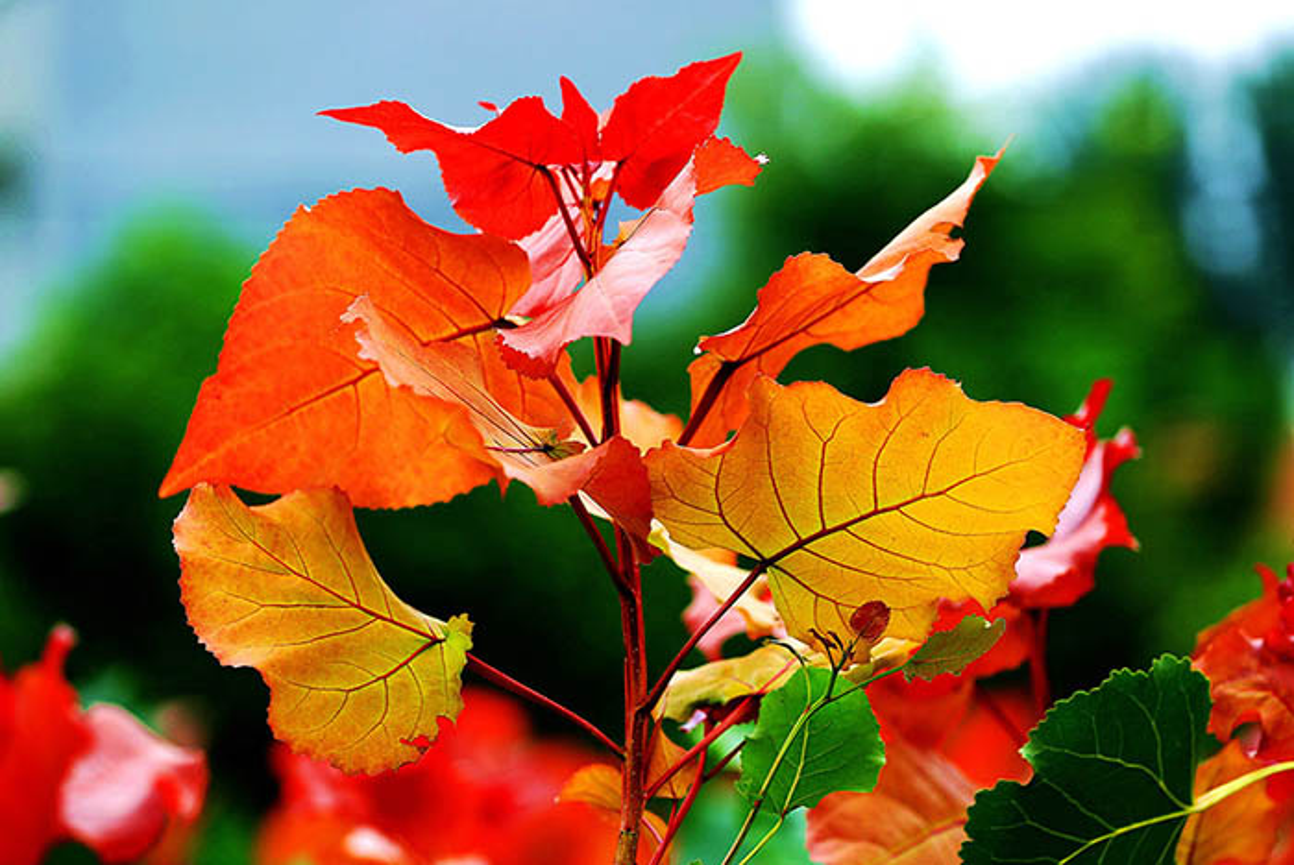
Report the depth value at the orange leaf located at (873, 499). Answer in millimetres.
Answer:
I'd estimate 297 millimetres.
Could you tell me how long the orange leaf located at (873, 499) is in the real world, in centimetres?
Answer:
Roughly 6.8 centimetres at its longest.
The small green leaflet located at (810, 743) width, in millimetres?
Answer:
About 27 millimetres, judging by the image.
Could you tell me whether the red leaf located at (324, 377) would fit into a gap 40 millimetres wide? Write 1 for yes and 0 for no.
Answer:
0
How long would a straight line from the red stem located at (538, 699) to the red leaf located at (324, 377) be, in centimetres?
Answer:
That's roughly 7.1 centimetres.
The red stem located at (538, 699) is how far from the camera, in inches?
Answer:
It's 12.5 inches away.
